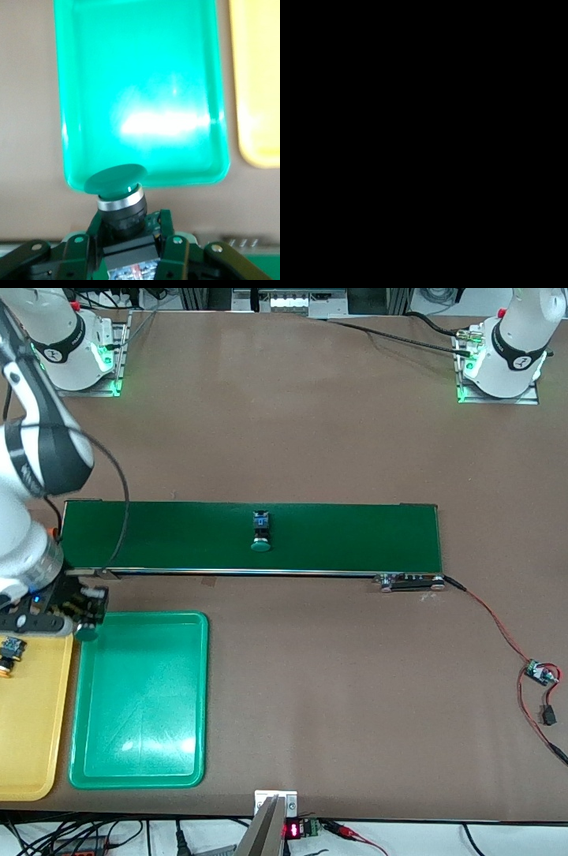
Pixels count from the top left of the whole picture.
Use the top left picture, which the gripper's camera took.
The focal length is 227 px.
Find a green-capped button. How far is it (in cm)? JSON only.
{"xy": [115, 178], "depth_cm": 14.2}
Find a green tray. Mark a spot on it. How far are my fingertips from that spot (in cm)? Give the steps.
Where the fingertips would meet: pixel (135, 223), depth ≈ 16.4 cm
Green tray: pixel (137, 76), depth ≈ 36.5 cm
Forward = object depth − fingertip depth = 36.5 − 16.4 = 20.1 cm
Right of the fingertips ≈ -1.0 cm
Down from the fingertips ≈ -16.5 cm
Straight-line distance = √(forward² + right² + down²) = √(20.1² + (-1.0)² + (-16.5)²) = 26.0 cm
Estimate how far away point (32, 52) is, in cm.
38.3
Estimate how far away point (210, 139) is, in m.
0.347
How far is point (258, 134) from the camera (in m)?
0.346
